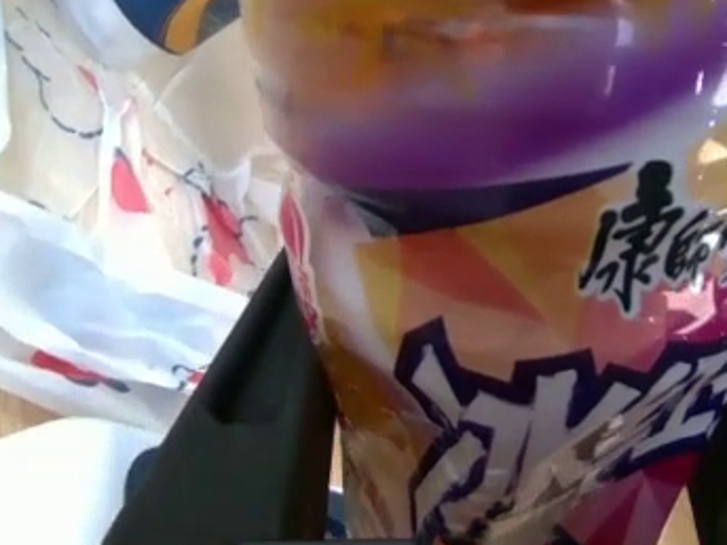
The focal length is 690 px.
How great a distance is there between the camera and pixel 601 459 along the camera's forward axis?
0.256 ft

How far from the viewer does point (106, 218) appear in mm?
275

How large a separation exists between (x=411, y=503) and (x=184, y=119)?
31.4 centimetres

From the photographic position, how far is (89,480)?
0.135 meters

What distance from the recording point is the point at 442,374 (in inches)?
2.92

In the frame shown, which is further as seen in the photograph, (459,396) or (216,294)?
(216,294)

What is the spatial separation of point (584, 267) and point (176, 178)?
0.298 m

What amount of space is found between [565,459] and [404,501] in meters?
0.023

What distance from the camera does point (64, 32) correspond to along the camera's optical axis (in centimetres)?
30.9

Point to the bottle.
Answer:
(556,138)

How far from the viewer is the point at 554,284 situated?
0.066m

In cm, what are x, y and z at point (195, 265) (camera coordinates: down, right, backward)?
(-0.4, -7.4, -32.2)

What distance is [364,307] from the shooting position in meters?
0.074

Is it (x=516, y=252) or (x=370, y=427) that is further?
(x=370, y=427)

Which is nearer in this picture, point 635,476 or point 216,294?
point 635,476

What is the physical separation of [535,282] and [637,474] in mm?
32

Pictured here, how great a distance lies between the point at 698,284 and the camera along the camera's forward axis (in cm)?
6.7

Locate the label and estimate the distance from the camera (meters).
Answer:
(622,389), 0.072 meters

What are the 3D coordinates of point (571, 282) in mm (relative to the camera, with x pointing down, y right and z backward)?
(1, 20, -65)
